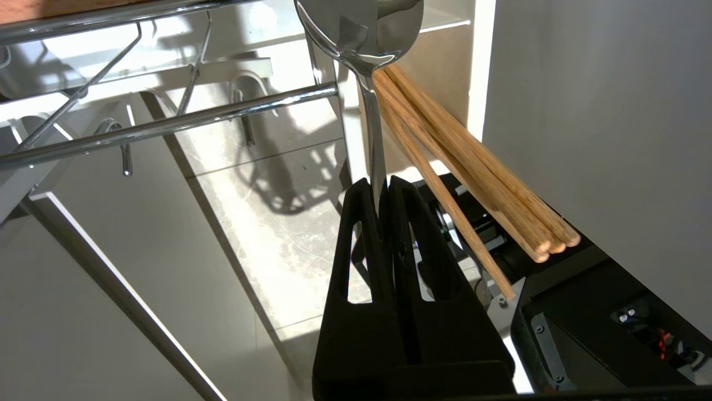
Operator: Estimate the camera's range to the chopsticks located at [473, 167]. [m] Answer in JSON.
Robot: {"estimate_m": 0.190}
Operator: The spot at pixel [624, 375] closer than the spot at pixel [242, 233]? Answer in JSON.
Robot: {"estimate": true}
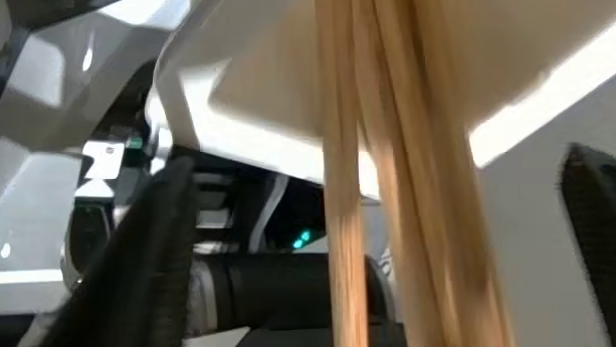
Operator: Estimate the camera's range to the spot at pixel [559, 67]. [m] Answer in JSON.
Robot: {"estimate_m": 0.128}
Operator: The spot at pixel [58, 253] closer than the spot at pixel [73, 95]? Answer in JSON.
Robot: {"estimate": false}
